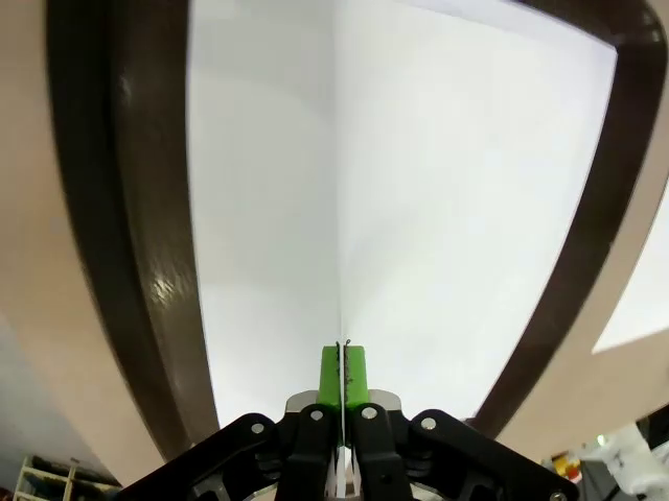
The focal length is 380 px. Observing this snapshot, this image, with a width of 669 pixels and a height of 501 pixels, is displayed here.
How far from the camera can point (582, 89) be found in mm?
156

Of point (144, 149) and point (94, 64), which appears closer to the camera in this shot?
point (94, 64)

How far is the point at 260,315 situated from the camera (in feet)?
0.679

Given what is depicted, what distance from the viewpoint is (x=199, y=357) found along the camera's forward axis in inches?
8.64

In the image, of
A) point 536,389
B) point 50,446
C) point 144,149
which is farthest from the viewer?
point 50,446

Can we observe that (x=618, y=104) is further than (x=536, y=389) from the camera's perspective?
No

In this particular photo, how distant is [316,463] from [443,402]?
0.776ft

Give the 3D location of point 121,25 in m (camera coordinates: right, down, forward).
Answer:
(-0.086, -0.092, 0.118)

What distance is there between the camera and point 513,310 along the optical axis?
235mm

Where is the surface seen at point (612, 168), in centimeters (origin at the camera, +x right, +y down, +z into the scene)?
(16.2, -4.7, 17.2)

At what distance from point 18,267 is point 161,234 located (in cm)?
10.8

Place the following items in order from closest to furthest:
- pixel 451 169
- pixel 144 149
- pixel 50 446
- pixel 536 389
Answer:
pixel 144 149 → pixel 451 169 → pixel 536 389 → pixel 50 446

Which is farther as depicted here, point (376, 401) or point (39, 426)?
point (39, 426)

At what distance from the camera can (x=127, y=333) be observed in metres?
0.187

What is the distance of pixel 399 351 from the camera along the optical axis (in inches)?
9.40

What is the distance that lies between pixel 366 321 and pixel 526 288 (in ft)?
0.360

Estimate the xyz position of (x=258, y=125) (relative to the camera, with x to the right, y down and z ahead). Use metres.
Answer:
(-0.031, -0.052, 0.151)

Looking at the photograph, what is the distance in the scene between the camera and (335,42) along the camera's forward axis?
0.448 ft

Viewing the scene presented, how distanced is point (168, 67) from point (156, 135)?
0.100ft

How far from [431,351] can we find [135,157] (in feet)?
0.698

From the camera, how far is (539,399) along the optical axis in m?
0.322

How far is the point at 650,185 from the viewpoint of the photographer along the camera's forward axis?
199mm

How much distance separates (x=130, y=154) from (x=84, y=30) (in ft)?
0.200
